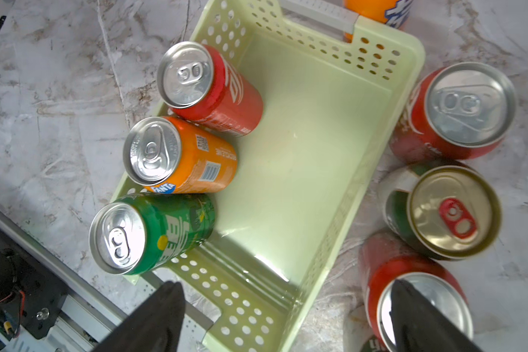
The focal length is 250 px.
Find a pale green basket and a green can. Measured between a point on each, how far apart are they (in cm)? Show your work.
Pale green basket: pixel (333, 87), depth ≈ 30.0 cm
Green can: pixel (146, 228), depth ≈ 20.3 cm
Offset in the image plane ≈ 21.1 cm
Depth offset = 30.0 - 20.3 = 9.7 cm
Distance = √(offset in the image plane² + depth offset²) = √(21.1² + 9.7²) = 23.2 cm
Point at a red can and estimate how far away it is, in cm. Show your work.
Location: (208, 93)
Edge pixels: (183, 118), (233, 67)
Span in the image = √((233 - 183)² + (118 - 67)²) = 71 px
Actual span ≈ 6.0 cm
Distance = focal length × actual span / span in the image = 250 × 6.0 / 71 = 21.1 cm
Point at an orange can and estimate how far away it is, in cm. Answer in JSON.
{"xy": [176, 157], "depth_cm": 20.4}
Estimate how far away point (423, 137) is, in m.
0.180
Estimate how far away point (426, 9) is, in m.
0.292
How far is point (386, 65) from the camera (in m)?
0.248
